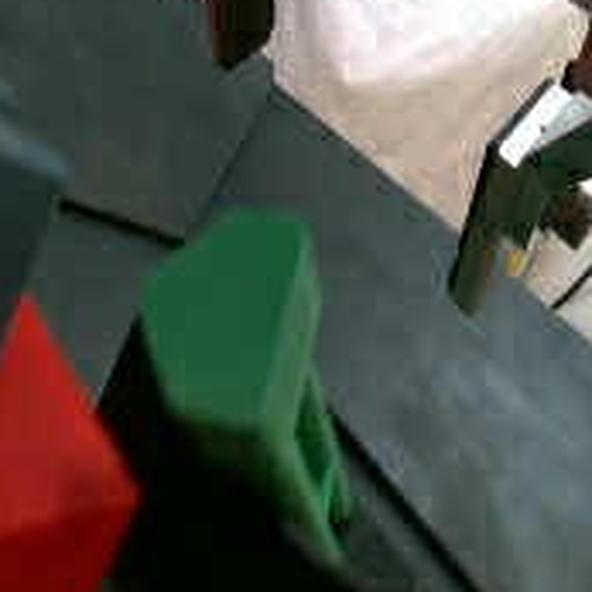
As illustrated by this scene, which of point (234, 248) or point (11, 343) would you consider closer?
point (234, 248)

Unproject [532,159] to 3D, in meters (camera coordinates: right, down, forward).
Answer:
(0.047, -0.020, 0.103)

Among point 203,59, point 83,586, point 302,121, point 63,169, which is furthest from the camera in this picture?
point 302,121

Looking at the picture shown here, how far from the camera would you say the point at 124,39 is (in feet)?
1.484

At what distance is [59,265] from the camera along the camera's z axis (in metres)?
0.335

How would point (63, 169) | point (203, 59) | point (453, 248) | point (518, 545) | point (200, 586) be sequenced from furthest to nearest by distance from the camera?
point (203, 59), point (453, 248), point (518, 545), point (200, 586), point (63, 169)

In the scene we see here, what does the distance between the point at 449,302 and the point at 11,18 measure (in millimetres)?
374

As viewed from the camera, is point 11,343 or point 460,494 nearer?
point 11,343

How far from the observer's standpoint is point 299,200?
0.530m

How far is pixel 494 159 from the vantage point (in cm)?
10.8

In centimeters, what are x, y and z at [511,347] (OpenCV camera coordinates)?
(17.6, 3.1, 43.5)

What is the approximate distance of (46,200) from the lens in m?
0.117

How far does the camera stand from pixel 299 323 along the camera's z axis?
0.423 feet

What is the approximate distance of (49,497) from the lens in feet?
0.415

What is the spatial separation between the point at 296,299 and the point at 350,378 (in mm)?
300

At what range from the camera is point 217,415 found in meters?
0.113

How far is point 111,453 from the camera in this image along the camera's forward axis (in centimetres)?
15.1

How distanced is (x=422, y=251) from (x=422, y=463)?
165 millimetres

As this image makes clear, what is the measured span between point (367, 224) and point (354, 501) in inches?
11.37

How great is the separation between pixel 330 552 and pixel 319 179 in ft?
1.218

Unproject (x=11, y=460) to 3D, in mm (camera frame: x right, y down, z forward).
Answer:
(-66, 28, 127)

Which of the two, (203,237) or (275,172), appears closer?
(203,237)

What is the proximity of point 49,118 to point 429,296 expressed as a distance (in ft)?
1.049
